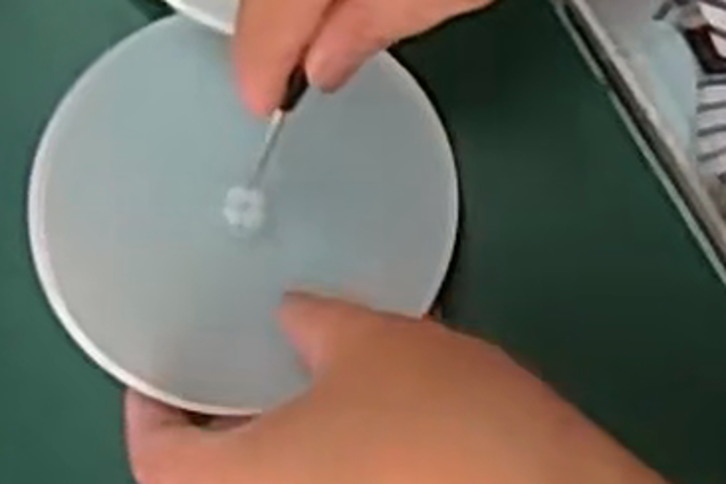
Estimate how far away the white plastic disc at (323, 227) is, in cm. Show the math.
Opposite edges: (25, 216), (461, 216)
Physical size ≈ 12.0 cm
Size in pixels = 461 − 25 = 436 px
Focal length ≈ 1470 px
Distance from the camera = focal length × physical size / size in pixels = 1470 × 12.0 / 436 = 40.5 cm
